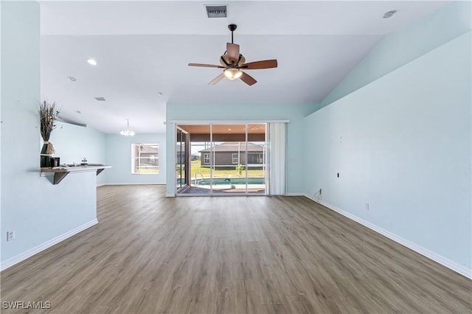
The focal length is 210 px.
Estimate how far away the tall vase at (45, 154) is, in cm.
305.3
